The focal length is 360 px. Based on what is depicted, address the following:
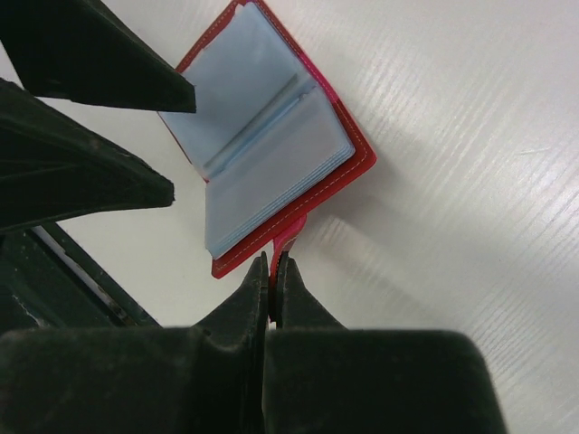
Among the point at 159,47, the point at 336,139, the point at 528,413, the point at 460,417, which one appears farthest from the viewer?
the point at 159,47

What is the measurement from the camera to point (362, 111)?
199mm

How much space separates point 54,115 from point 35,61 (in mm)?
67

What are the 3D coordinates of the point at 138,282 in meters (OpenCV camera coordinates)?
(-0.121, 0.050, 0.280)

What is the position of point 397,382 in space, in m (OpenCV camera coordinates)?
(0.009, 0.014, 0.031)

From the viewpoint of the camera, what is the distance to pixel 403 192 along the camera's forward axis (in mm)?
195

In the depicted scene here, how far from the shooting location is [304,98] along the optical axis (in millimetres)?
197

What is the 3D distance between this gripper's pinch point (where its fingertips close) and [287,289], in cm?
4.5

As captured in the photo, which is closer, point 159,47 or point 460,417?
point 460,417

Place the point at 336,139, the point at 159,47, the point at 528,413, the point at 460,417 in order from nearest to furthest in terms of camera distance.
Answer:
the point at 460,417 < the point at 336,139 < the point at 528,413 < the point at 159,47

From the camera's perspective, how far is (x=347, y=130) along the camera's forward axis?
167 millimetres

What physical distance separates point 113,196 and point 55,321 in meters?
0.265

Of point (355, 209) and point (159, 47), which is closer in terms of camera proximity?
point (355, 209)

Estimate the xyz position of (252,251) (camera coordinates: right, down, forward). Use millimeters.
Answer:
(-19, 16, 174)

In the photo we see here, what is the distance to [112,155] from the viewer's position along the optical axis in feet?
0.399

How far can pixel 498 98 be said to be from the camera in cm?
17.3

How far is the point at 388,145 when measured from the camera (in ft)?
0.641

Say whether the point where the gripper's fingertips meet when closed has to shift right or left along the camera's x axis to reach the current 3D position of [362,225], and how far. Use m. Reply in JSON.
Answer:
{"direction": "right", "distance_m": 0.047}

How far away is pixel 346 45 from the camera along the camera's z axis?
199 millimetres

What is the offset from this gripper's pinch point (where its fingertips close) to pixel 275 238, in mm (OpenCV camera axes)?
(-2, -11, 15)

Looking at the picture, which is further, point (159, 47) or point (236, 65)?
point (159, 47)

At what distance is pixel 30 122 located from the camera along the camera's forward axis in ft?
0.339

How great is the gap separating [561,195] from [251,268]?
0.494ft

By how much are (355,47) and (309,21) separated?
33mm

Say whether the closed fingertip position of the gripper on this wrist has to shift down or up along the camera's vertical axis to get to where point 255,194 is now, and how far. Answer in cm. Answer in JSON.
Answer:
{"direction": "up", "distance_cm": 3.2}

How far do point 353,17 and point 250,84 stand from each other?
6.9cm
